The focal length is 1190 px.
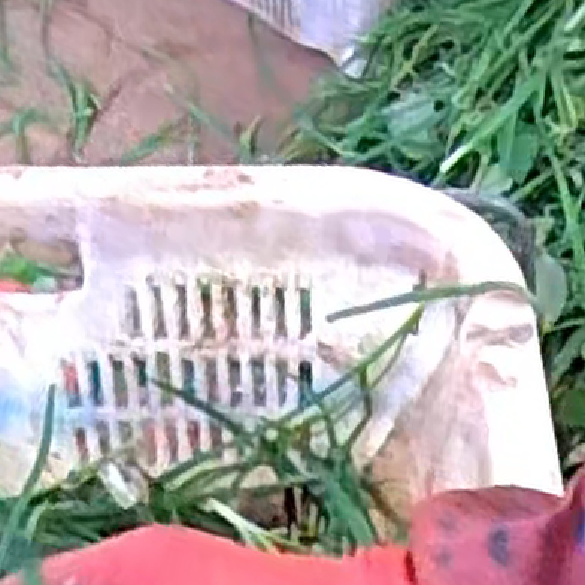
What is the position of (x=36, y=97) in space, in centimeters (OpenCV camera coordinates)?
(-23.6, -18.1, 111.1)

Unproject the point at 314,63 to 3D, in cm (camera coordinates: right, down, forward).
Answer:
(2.0, -21.7, 111.6)

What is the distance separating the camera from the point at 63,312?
1.818 feet

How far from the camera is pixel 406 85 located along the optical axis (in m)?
0.950

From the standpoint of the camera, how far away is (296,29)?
3.717 ft

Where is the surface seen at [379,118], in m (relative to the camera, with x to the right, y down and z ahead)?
(0.068, -0.137, 0.928)

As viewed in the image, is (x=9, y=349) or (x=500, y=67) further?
(x=500, y=67)

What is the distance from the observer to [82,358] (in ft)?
1.885

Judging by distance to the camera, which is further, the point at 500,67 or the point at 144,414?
the point at 500,67

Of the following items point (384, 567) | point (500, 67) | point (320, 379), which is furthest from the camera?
point (500, 67)

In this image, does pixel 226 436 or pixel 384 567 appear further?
pixel 226 436

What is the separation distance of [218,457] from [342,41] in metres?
0.583

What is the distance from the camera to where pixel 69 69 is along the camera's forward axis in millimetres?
1144

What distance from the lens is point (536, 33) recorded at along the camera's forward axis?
856 mm

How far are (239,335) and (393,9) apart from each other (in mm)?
549

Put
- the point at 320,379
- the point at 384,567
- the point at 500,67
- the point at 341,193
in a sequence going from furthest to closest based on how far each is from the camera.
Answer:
1. the point at 500,67
2. the point at 320,379
3. the point at 341,193
4. the point at 384,567

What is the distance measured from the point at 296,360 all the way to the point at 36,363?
0.395ft

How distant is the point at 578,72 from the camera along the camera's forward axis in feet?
2.753

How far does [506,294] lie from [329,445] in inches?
6.68

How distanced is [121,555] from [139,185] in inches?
8.14

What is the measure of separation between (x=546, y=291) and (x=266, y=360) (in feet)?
0.921

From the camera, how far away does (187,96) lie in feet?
3.593

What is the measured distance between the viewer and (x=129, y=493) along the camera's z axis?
0.568 metres
